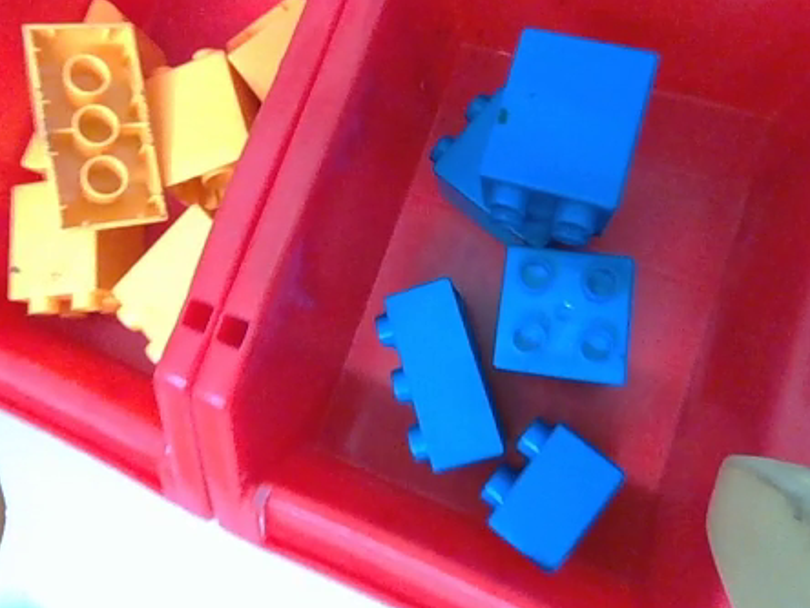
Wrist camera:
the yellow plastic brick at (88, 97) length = 6 centimetres
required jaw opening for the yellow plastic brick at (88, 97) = 3 centimetres
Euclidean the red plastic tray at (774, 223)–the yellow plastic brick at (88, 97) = 19 centimetres
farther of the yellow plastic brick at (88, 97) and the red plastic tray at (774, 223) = the yellow plastic brick
